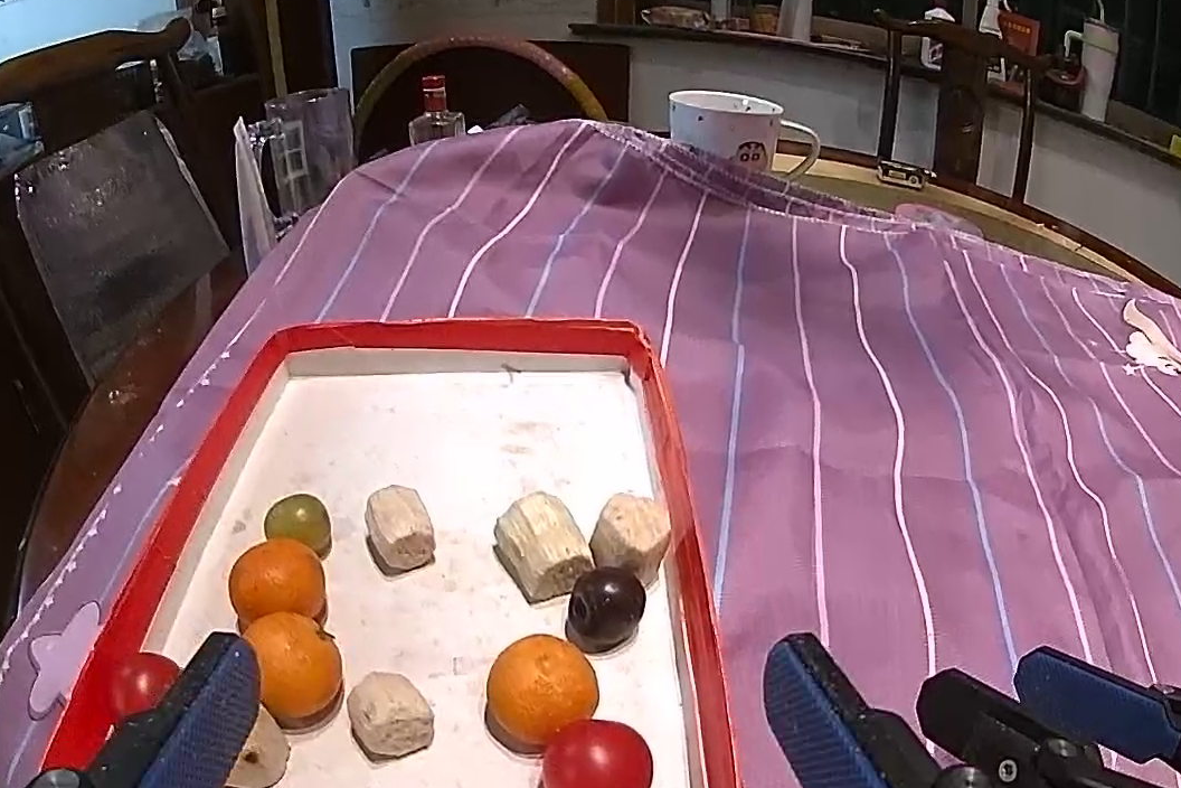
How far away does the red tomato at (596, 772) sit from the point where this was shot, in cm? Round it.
17 centimeters
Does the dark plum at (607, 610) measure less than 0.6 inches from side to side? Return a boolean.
False
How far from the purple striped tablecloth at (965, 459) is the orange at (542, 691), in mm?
255 millimeters
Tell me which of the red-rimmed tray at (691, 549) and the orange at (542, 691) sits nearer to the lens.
The orange
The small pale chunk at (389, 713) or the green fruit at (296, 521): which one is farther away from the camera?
The green fruit
